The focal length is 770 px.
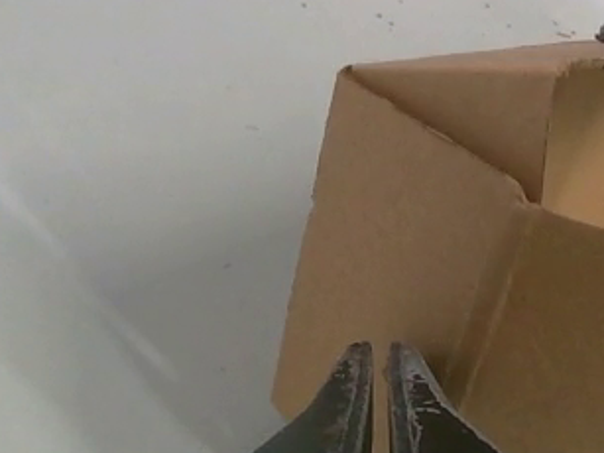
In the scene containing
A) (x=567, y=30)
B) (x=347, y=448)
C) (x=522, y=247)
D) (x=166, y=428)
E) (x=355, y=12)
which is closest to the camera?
(x=347, y=448)

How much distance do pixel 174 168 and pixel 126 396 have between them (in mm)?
74

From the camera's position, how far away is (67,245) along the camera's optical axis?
21.5 cm

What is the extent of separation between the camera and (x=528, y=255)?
0.436 feet

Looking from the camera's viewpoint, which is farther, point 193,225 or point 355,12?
point 355,12

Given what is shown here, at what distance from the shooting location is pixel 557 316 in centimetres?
14.1

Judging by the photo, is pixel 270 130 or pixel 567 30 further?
pixel 567 30

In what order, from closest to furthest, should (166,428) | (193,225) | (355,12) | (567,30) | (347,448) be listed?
1. (347,448)
2. (166,428)
3. (193,225)
4. (355,12)
5. (567,30)

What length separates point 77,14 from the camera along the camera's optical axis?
0.256 metres

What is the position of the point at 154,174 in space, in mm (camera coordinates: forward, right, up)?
(238, -44, 15)

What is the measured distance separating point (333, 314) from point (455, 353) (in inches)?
1.56

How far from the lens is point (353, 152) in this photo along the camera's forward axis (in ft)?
0.522

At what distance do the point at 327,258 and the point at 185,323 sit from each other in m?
0.061

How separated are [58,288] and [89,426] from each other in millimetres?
37

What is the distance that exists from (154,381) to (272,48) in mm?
136

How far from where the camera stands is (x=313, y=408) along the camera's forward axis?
0.110m

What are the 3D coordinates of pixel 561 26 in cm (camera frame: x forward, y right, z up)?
(39.1, 13.6, 10.4)

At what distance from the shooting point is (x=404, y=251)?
15.1 cm

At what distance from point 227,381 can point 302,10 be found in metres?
0.157

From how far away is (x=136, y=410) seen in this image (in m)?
0.199

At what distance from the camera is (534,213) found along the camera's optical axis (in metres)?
0.129

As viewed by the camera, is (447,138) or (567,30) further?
(567,30)

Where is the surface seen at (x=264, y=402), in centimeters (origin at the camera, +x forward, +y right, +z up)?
(21.5, -1.0, -5.0)
